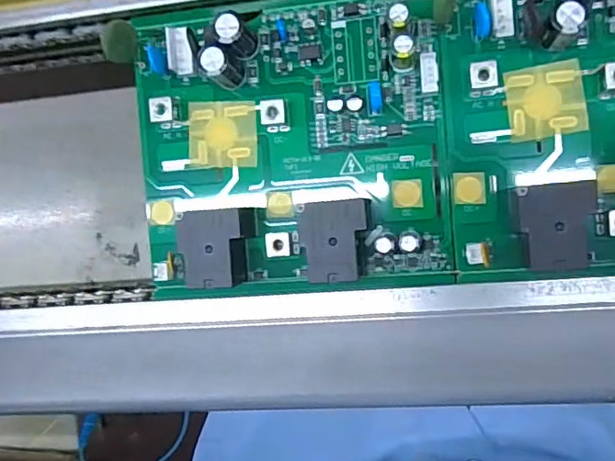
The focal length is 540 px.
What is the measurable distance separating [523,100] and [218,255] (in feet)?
0.44

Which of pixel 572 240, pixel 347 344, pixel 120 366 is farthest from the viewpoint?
pixel 120 366

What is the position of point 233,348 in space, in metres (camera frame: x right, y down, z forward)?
(-0.030, 0.048, 0.221)

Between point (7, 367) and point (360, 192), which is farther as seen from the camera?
point (7, 367)

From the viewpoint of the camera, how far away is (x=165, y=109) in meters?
0.23

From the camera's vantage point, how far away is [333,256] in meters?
0.20

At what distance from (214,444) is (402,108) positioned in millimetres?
298

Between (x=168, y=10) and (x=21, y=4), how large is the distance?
0.212 feet

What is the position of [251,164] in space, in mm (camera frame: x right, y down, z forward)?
(-24, -28, 231)

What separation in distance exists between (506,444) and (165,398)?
0.598 ft

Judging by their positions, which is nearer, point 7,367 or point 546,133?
point 546,133

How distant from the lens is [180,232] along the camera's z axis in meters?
0.22

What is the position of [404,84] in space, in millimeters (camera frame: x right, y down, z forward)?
(39, -59, 216)

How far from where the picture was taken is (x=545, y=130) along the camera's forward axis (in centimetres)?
20.6

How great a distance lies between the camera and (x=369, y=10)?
0.22 metres

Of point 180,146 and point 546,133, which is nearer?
point 546,133

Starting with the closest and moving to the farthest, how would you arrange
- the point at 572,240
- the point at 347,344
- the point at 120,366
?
the point at 572,240, the point at 347,344, the point at 120,366

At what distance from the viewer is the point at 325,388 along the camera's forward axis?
8.48 inches

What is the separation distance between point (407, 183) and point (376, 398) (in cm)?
8.8

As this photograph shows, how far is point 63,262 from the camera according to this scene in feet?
1.19

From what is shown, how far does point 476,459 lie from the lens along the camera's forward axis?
0.29 meters

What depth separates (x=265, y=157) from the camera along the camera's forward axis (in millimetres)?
229
